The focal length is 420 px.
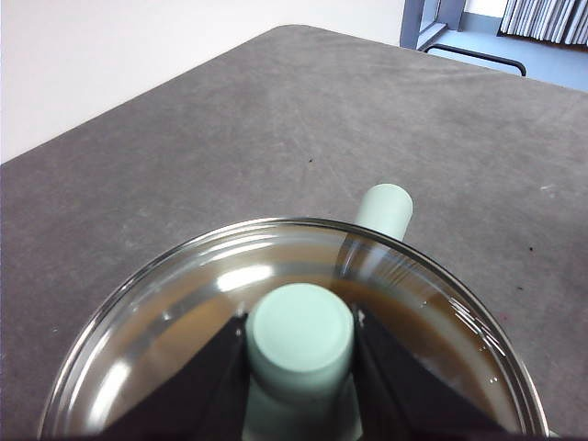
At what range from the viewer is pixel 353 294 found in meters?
0.183

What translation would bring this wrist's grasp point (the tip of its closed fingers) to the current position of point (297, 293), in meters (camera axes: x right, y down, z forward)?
(-0.001, -0.007, -0.016)

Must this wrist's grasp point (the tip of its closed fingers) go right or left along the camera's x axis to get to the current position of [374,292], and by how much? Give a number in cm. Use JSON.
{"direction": "right", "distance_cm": 3.2}

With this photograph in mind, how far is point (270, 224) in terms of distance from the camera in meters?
0.188

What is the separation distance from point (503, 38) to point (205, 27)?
2.590 m

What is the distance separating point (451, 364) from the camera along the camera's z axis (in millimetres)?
166

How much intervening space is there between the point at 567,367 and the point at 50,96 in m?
0.575

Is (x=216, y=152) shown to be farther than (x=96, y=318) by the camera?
Yes

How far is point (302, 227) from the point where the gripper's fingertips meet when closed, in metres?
0.062

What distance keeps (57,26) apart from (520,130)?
0.559m

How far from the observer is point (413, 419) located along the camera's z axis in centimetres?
6.9

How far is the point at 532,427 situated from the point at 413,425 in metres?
0.100

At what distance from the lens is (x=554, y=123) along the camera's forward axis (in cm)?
54.0

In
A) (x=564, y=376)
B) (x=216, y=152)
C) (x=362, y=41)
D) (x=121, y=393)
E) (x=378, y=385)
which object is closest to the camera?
(x=378, y=385)

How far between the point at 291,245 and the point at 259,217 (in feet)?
0.744

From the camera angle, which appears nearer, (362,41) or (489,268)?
(489,268)

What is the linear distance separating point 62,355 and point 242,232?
0.690 ft

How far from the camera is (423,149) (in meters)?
0.498

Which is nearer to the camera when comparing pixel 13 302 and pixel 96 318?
pixel 96 318

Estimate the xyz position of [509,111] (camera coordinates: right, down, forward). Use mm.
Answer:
(279, -146, 561)

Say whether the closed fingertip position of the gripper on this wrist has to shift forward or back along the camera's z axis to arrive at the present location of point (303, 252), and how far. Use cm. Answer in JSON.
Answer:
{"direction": "forward", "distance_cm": 5.6}

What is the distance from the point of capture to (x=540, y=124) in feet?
1.765

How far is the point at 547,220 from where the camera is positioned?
0.411 metres

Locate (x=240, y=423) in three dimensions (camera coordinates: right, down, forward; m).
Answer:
(-0.014, 0.048, 0.100)

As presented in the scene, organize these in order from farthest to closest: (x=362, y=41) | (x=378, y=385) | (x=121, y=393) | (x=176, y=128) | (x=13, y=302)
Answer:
(x=362, y=41)
(x=176, y=128)
(x=13, y=302)
(x=121, y=393)
(x=378, y=385)

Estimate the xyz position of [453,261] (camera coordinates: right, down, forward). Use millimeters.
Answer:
(136, 36, 373)

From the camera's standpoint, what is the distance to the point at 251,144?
0.501 m
